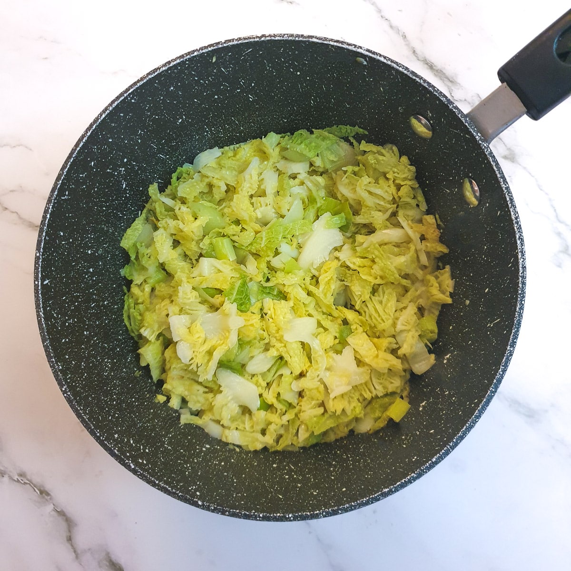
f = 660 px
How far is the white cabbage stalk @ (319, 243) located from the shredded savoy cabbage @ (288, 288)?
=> Approx. 1.0 inches.
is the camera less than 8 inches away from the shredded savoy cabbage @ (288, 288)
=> No.
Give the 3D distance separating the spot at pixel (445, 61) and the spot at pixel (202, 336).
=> Approx. 6.8 inches.
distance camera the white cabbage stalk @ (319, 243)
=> Approx. 11.6 inches.
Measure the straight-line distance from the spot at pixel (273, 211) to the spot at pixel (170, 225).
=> Approx. 1.8 inches.
